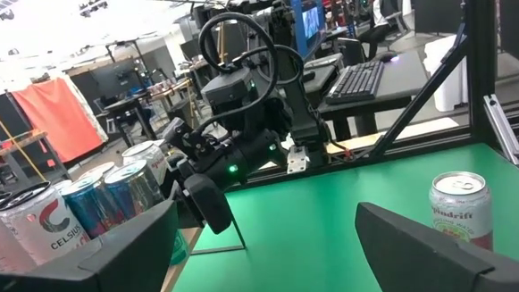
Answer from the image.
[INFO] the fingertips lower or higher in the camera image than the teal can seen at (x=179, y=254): higher
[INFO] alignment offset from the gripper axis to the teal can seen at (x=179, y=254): 0.09 m left; 0.18 m down
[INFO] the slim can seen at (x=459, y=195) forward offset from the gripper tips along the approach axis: 0.22 m
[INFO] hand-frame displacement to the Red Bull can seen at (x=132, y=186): 0.14 m left; 0.09 m down; 0.23 m forward
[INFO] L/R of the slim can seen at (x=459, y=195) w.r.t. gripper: right
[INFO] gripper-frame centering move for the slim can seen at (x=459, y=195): 0.25 m right; 0.10 m down
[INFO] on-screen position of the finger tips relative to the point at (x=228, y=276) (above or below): above
